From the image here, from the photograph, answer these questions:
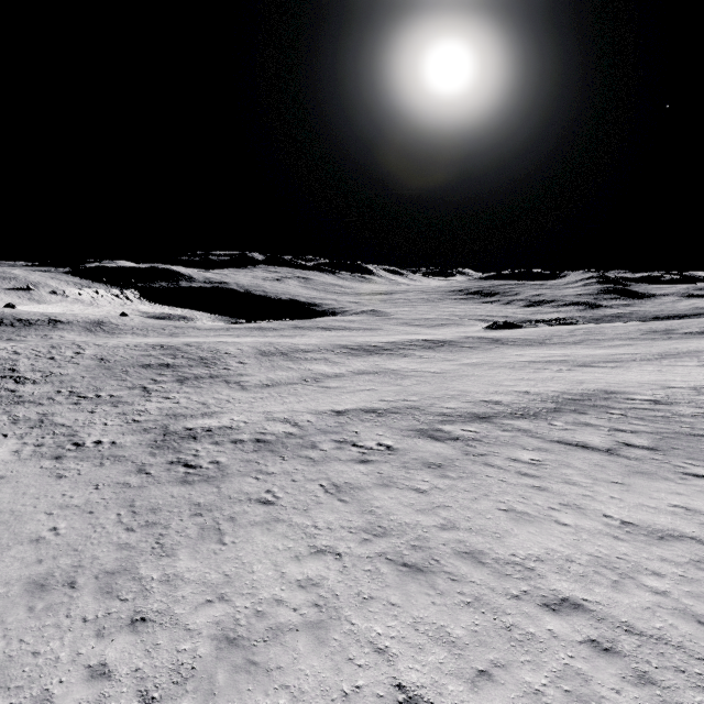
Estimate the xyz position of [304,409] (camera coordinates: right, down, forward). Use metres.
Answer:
(-3.18, 3.84, 23.41)

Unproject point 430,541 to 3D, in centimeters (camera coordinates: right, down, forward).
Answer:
(213, 515, 955)

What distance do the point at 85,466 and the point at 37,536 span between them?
5919 mm

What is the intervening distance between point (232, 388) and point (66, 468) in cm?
1474

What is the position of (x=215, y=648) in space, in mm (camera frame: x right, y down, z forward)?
(-2667, 5774, 6855)

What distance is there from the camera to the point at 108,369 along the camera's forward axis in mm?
36719

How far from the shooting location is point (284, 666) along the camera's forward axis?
6410 millimetres

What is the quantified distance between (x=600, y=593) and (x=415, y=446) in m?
8.88

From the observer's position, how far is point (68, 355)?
40438 mm

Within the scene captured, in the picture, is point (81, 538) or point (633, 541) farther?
point (81, 538)

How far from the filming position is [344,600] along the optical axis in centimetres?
780

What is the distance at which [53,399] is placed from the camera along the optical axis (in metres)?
27.7

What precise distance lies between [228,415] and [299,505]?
13243mm

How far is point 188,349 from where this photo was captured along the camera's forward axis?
4725cm

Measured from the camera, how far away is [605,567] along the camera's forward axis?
328 inches

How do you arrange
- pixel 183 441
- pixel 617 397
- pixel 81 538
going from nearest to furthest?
pixel 81 538 < pixel 183 441 < pixel 617 397

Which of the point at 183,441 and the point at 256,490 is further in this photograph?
the point at 183,441

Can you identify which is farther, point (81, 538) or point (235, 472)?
point (235, 472)

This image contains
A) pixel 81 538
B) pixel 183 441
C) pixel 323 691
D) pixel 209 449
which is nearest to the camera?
pixel 323 691

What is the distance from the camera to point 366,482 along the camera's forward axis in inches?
513

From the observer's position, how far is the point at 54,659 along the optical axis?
6.88 meters

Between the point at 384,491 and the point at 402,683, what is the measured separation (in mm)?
6393

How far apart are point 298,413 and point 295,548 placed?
43.7ft
